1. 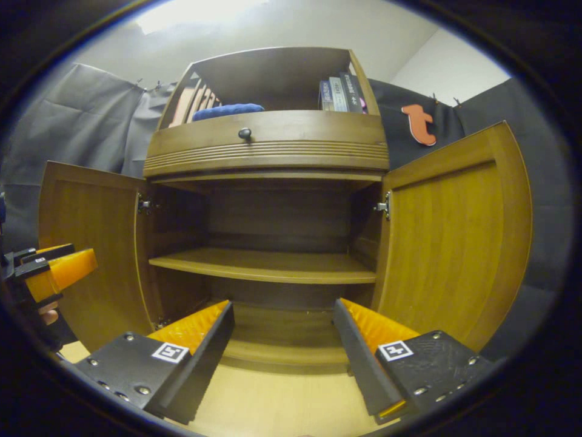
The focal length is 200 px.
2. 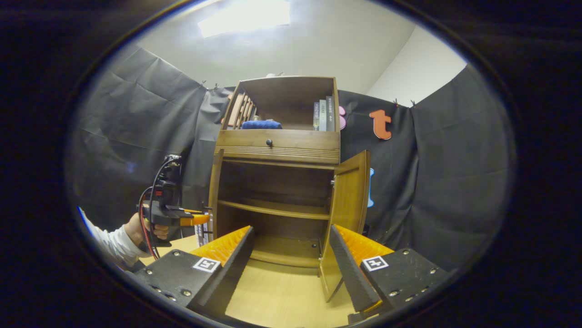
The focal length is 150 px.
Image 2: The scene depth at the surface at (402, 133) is 85.5 cm.
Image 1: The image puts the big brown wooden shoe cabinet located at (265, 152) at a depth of 18.9 cm.
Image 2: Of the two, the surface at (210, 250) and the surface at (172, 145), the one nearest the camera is the surface at (210, 250).
